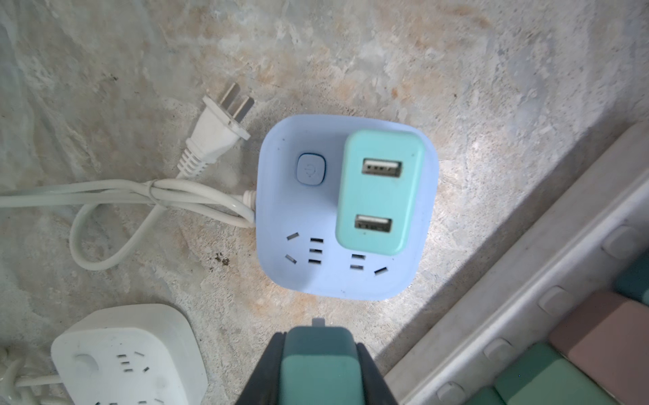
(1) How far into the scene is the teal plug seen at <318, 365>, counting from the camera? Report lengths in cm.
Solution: 7.5 cm
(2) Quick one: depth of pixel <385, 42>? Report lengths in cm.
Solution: 13.0 cm
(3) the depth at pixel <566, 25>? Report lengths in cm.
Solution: 12.3 cm
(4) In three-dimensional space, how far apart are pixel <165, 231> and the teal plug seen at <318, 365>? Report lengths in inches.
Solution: 5.9 in
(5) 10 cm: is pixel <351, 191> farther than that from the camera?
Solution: no
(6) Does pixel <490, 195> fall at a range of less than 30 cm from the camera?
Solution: yes
